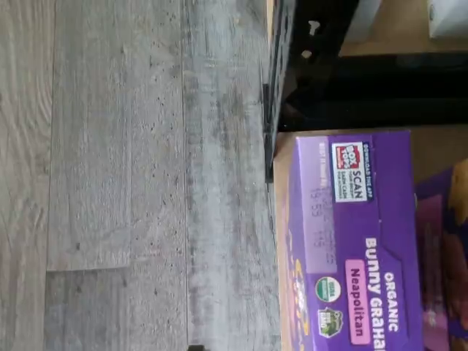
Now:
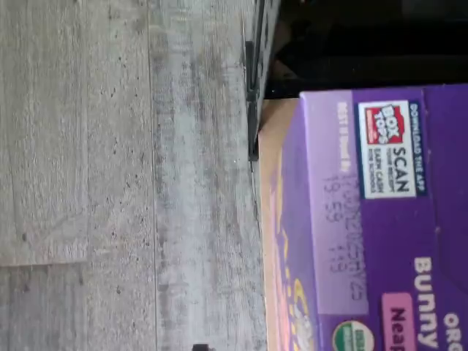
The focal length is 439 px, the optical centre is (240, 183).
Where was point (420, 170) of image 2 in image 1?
[370, 184]
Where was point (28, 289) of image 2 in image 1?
[80, 290]
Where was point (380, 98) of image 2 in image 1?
[345, 140]
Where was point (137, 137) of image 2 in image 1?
[172, 163]
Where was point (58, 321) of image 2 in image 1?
[105, 317]
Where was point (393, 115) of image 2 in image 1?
[352, 151]
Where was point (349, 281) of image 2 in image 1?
[325, 253]
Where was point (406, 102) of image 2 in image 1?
[361, 143]
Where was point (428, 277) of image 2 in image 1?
[374, 250]
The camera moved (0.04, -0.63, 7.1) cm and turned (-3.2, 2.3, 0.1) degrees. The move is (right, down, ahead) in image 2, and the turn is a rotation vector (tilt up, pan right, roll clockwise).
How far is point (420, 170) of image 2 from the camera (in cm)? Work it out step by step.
In image 1: (370, 184)
Lens distortion: small
With the camera's turn undone = (370, 184) rotated by (3.2, -2.3, -0.1) degrees = (351, 159)
Shift in x = 351 - 420 = -69 px
Pixels from centre = 351 - 240 = 111 px
Depth = (focal length * move right - pixels from centre * move ahead) / shift = (439 * 0.04 - 111 * 7.1) / (-69) = (17.56 - 788.1) / (-69) = -770.54 / (-69) = 11.2 cm
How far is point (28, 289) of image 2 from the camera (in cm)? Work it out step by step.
In image 1: (80, 290)
Lens distortion: small
With the camera's turn undone = (80, 290) rotated by (3.2, -2.3, -0.1) degrees = (62, 266)
Shift in x = 62 - 28 = 34 px
Pixels from centre = 62 - 240 = -178 px
Depth = (focal length * move right - pixels from centre * move ahead) / shift = (439 * 0.04 - (-178) * 7.1) / 34 = (17.56 - (-1263.8)) / 34 = 1281.36 / 34 = 37.7 cm
